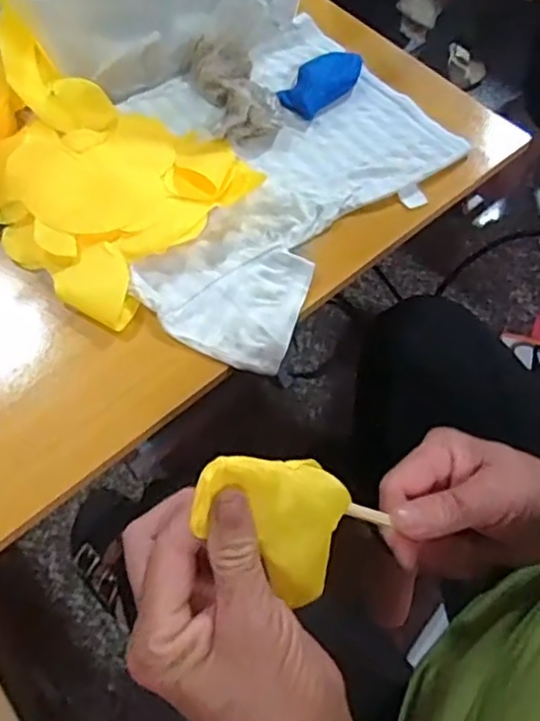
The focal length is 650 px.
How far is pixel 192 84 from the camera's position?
60.6cm

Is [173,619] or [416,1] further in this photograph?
[416,1]

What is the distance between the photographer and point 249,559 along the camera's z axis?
27.4 centimetres

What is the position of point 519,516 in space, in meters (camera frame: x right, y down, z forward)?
(0.129, 0.078, 0.345)

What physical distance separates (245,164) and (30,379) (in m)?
0.252

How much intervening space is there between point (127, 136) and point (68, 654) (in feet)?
2.111

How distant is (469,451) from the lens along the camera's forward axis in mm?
366

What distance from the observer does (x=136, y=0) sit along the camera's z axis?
0.610m

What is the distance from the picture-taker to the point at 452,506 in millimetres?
343

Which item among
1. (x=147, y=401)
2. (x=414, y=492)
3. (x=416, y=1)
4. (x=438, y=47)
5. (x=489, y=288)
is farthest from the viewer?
(x=438, y=47)

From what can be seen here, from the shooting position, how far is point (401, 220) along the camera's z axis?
1.795 ft

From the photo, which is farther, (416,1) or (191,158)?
(416,1)

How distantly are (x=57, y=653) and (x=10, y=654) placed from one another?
5.7cm

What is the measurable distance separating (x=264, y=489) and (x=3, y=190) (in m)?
0.371

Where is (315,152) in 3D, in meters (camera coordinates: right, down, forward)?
(0.041, -0.190, 0.574)

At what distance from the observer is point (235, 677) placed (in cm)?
26.0

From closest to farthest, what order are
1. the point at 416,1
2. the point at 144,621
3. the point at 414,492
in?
the point at 144,621, the point at 414,492, the point at 416,1

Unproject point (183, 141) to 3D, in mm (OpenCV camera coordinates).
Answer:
(-78, -198, 570)

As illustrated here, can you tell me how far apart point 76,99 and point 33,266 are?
6.28 inches

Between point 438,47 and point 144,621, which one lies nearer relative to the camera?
point 144,621

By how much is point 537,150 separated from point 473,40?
26.4cm

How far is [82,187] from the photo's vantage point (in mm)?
519

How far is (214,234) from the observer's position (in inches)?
20.71
